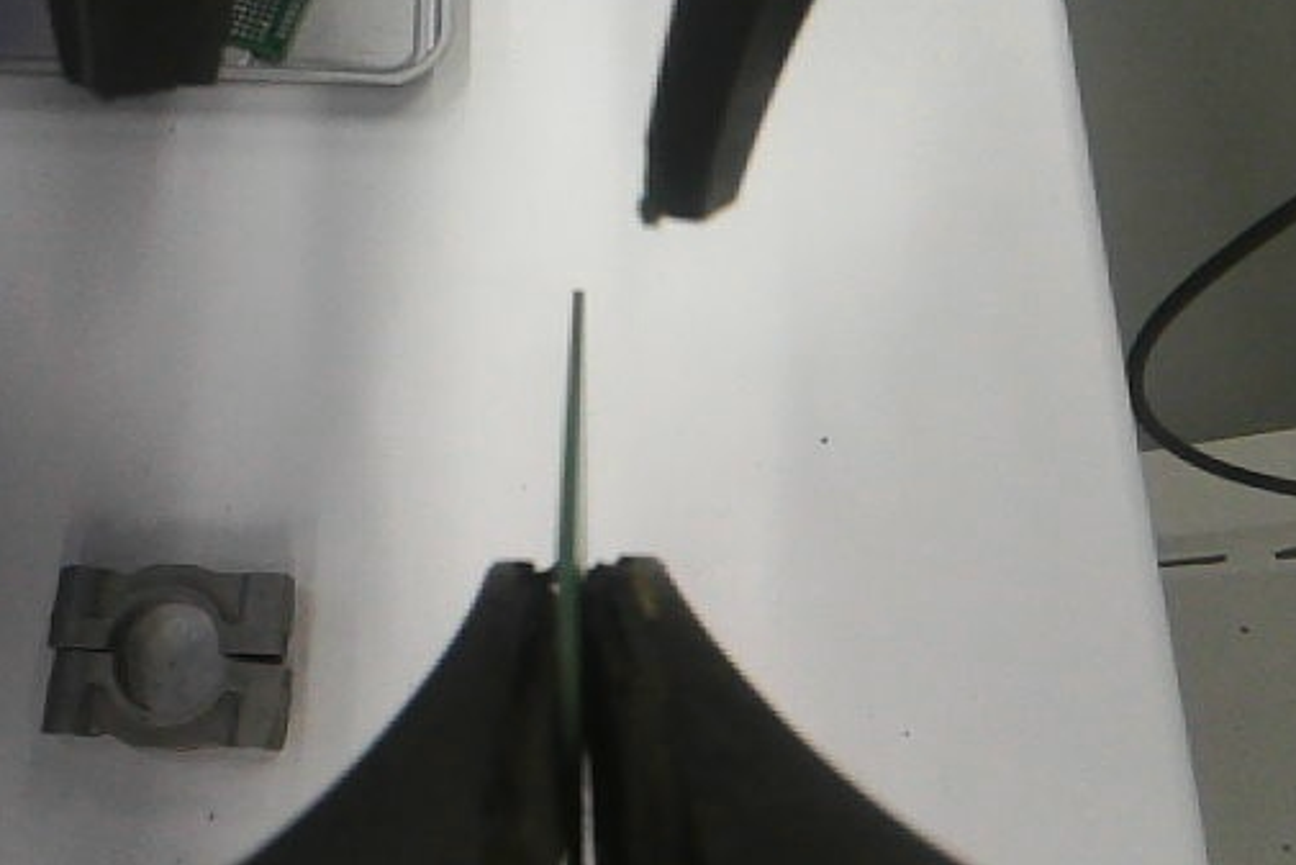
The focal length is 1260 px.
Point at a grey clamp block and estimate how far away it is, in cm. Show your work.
Pixel: (170, 653)
Edge pixels: (54, 648), (287, 664)
Apparent size = √((287 - 54)² + (664 - 648)²) = 234 px
Actual size ≈ 5.1 cm
Depth = focal length × actual size / apparent size = 1260 × 5.1 / 234 = 27.5 cm
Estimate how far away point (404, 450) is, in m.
0.312
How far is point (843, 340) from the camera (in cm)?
32.8
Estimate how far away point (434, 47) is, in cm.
34.5
